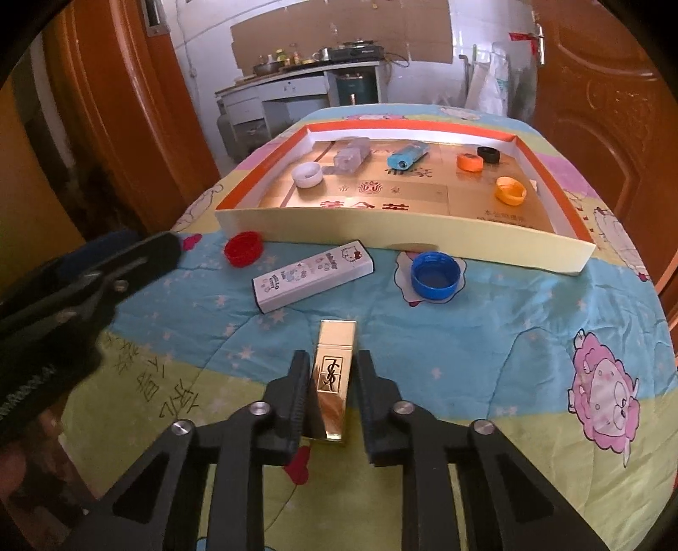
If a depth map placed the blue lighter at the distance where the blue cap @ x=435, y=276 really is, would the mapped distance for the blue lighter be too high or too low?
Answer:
too low
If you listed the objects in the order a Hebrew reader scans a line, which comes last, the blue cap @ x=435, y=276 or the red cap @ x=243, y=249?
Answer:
the red cap
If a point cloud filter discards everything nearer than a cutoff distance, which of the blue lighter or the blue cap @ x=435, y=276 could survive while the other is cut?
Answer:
the blue lighter
